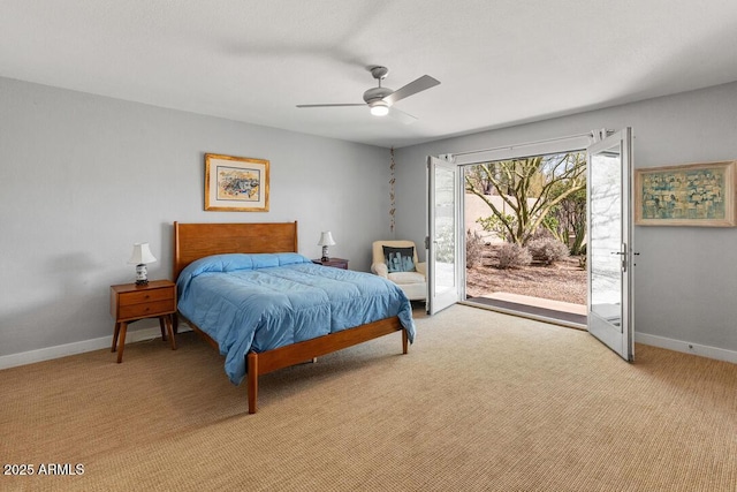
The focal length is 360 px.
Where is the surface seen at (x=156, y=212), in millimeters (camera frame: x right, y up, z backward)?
(-2364, 372, -4039)

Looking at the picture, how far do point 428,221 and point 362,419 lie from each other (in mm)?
2982

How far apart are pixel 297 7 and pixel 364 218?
13.2ft

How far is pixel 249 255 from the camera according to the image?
4363 mm

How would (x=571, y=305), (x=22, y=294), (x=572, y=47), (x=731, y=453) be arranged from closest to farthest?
(x=731, y=453), (x=572, y=47), (x=22, y=294), (x=571, y=305)

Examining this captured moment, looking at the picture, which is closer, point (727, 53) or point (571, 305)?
point (727, 53)

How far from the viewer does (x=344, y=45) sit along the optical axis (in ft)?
8.54

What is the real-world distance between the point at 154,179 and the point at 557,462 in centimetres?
439

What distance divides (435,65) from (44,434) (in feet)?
12.2

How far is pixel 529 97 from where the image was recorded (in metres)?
3.70

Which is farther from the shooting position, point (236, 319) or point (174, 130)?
point (174, 130)

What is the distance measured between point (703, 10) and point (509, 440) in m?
2.84

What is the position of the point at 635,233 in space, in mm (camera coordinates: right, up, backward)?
(2873, 137, -3912)

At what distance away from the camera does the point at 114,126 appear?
3.74m

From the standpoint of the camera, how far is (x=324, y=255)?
526cm

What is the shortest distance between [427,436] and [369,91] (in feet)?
8.29

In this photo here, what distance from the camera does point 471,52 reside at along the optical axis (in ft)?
8.91

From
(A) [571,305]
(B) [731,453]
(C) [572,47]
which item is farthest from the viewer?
(A) [571,305]

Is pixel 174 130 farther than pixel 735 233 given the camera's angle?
Yes

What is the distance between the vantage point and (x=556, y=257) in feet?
27.1

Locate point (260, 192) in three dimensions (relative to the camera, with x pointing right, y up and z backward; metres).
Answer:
(-1.43, 0.70, -4.81)

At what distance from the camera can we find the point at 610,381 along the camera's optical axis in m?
2.94

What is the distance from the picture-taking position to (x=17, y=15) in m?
2.24
